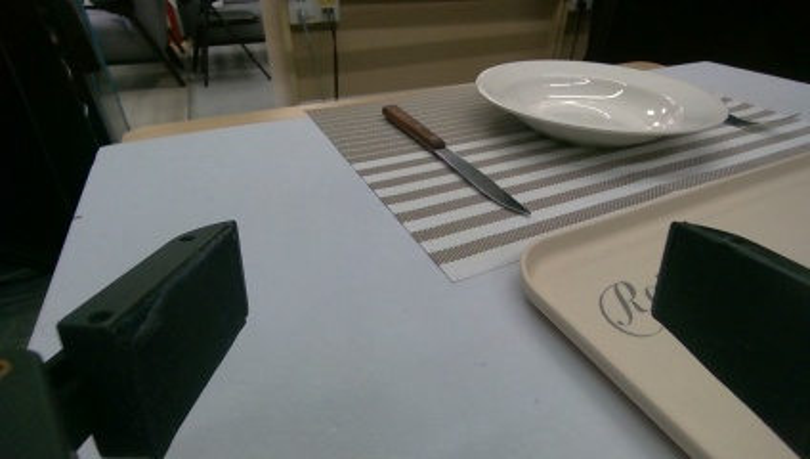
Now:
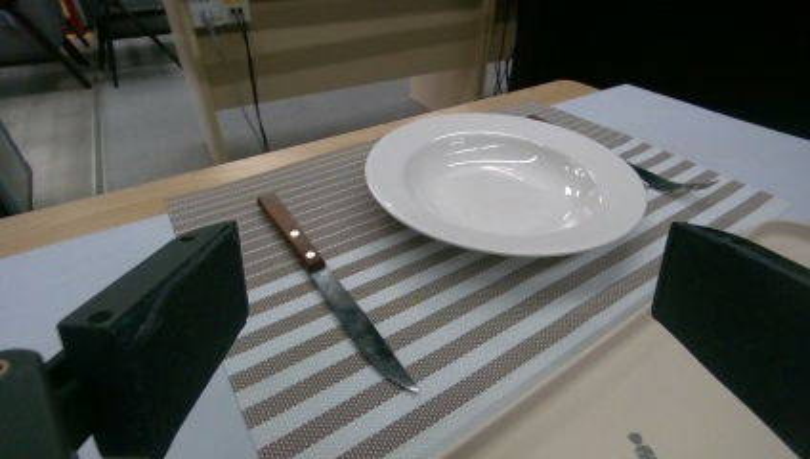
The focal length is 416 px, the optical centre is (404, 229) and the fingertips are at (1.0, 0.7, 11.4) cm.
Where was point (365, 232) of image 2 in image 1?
[476, 134]
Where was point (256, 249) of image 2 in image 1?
[385, 138]
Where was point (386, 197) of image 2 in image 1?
[500, 99]
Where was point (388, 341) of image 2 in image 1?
[504, 189]
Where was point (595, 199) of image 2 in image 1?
[677, 115]
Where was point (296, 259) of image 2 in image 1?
[420, 144]
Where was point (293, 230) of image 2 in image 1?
[417, 125]
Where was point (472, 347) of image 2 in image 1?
[573, 198]
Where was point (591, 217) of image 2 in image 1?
[672, 125]
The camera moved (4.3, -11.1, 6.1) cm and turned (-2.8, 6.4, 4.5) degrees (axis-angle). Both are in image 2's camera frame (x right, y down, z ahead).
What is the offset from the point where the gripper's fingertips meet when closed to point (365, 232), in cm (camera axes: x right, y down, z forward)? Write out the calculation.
Same point in image 1: (476, 134)
Lens distortion: small
Without the rotation = (476, 134) rotated by (2.8, -6.4, -4.5) degrees = (421, 110)
Shift in y = 110 − 232 = -122 px
Pixels from centre = 110 − 229 = -119 px
Depth = (focal length × move down − pixels from centre × move ahead) ÷ shift = (416 × (-11.1) − (-119) × 6.1) ÷ (-122) = (-4617.6 − (-725.9)) ÷ (-122) = -3891.7 ÷ (-122) = 31.9 cm
Right of the camera = (x − centre x) × depth ÷ focal length = (365 − 404) × 31.9 ÷ 416 = -3.0 cm
Down from the camera = (y − centre y) × depth ÷ focal length = (232 − 229) × 31.9 ÷ 416 = 0.2 cm
From the fingertips = (right, down, depth) − fingertips = (-3.0, 0.2, 31.9) − (1.0, 0.7, 11.4) = (-4.0, -0.5, 20.5) cm
If I closed now, would that point be between the fingertips? no
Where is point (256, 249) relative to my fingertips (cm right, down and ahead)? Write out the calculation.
Same point in image 1: (385, 138)
Lens distortion: small
Without the rotation = (385, 138) rotated by (2.8, -6.4, -4.5) degrees = (329, 119)
Shift in y = 119 − 249 = -130 px
Pixels from centre = 119 − 229 = -110 px
Depth = (focal length × move down − pixels from centre × move ahead) ÷ shift = (416 × (-11.1) − (-110) × 6.1) ÷ (-130) = (-4617.6 − (-671)) ÷ (-130) = -3946.6 ÷ (-130) = 30.4 cm
Right of the camera = (x − centre x) × depth ÷ focal length = (256 − 404) × 30.4 ÷ 416 = -10.8 cm
Down from the camera = (y − centre y) × depth ÷ focal length = (249 − 229) × 30.4 ÷ 416 = 1.5 cm
From the fingertips = (right, down, depth) − fingertips = (-10.8, 1.5, 30.4) − (1.0, 0.7, 11.4) = (-11.8, 0.8, 19.0) cm
If I closed now, would that point be between the fingertips? no
